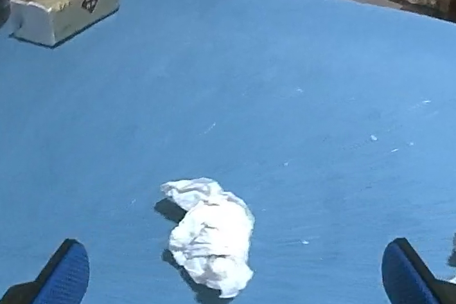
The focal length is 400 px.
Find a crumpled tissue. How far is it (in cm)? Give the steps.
Location: (211, 235)
Edges: (167, 242), (251, 235)
Span in pixels = sqrt((251 - 167)^2 + (242 - 235)^2) = 84 px
Actual span: about 4.5 cm
Distance = focal length * actual span / span in pixels = 400 * 4.5 / 84 = 21.4 cm
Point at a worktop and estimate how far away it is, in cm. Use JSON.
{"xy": [168, 117], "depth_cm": 31.7}
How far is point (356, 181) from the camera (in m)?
0.269
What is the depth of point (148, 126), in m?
0.307
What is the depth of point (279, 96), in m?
0.342
